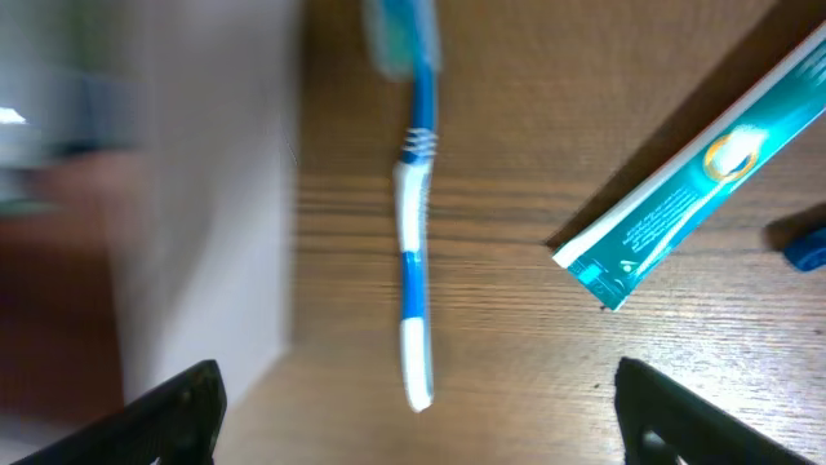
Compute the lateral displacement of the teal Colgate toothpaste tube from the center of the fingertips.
Seen from the wrist camera, the teal Colgate toothpaste tube is offset from the fingertips by 0.083m to the right.
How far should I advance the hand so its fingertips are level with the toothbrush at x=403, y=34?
In the gripper's forward direction, the gap from the tips to the toothbrush at x=403, y=34 measures 0.114m.
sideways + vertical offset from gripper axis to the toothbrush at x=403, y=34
For a straight-on approach to the toothbrush at x=403, y=34, shift the end effector 0.003m to the left and 0.073m up.
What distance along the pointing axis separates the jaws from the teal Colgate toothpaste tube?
Looking down the gripper's axis, the fingertips are behind the teal Colgate toothpaste tube by 0.078m.
